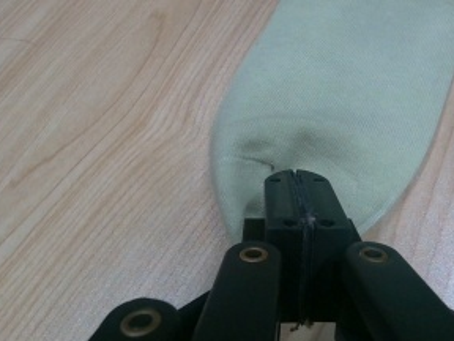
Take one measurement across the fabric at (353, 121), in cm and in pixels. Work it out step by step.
True size ≈ 8.1 cm
Edge pixels: (215, 121), (439, 121)
Apparent size = 439 − 215 = 224 px
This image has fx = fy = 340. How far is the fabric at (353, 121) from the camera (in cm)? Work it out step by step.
Depth = focal length × true size ÷ apparent size = 340 × 8.1 ÷ 224 = 12.3 cm
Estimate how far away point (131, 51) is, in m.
0.154
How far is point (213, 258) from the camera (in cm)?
11.2
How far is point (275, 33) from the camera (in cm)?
14.5
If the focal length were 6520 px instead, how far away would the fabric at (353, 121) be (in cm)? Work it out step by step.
Depth = focal length × true size ÷ apparent size = 6520 × 8.1 ÷ 224 = 235.8 cm
